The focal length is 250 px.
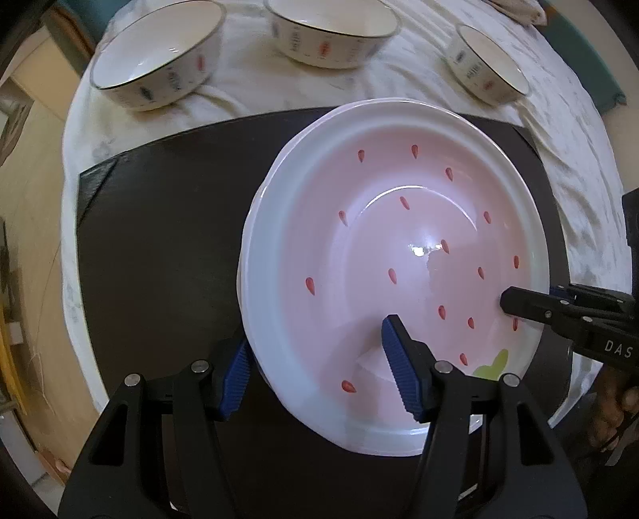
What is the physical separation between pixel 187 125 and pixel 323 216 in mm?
121

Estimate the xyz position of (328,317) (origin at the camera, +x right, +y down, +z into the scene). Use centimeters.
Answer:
(0.4, 3.0, 11.5)

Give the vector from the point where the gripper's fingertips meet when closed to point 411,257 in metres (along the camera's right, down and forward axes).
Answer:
(0.051, -0.034, 0.001)

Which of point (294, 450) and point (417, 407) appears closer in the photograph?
point (417, 407)

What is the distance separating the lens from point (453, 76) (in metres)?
0.186

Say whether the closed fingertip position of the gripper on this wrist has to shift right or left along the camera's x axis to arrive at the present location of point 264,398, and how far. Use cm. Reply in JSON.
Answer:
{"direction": "left", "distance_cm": 3.3}

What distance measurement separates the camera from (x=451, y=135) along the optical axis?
12.0cm

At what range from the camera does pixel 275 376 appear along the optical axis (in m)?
0.088

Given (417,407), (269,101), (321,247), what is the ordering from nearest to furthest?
(417,407) → (321,247) → (269,101)

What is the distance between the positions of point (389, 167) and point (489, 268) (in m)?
0.094

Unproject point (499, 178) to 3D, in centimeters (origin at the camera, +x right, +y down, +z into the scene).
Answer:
(11.6, -5.1, 12.4)

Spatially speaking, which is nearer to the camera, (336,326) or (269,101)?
(336,326)

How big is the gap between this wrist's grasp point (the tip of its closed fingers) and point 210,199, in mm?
95

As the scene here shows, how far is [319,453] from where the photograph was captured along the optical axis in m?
0.127

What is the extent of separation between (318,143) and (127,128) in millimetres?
158

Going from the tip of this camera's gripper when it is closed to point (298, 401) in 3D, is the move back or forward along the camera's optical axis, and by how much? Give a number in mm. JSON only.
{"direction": "back", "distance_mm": 42}

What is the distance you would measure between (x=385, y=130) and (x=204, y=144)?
0.113 m

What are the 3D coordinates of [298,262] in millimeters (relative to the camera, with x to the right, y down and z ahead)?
(-10, 3, 110)

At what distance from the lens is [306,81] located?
155 mm

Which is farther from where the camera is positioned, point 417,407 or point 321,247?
point 321,247

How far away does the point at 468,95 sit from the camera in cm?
18.6

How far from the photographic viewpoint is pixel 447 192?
0.136m

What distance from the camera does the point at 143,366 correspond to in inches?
4.56

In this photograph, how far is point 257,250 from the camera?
94mm

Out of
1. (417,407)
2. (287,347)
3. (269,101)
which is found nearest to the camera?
(417,407)
